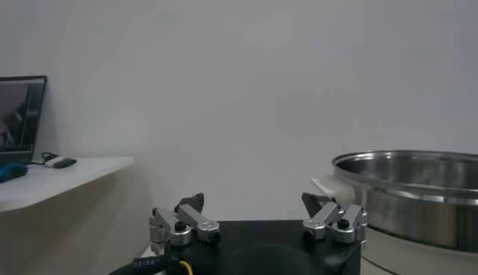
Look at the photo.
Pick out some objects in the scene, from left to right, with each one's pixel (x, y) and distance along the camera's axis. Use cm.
- black computer mouse: [8, 171], 44.7 cm
- black laptop: [21, 98], 66.7 cm
- black white usb adapter: [50, 160], 59.9 cm
- white electric cooker: [382, 254], 33.2 cm
- stainless steel pot: [426, 197], 28.7 cm

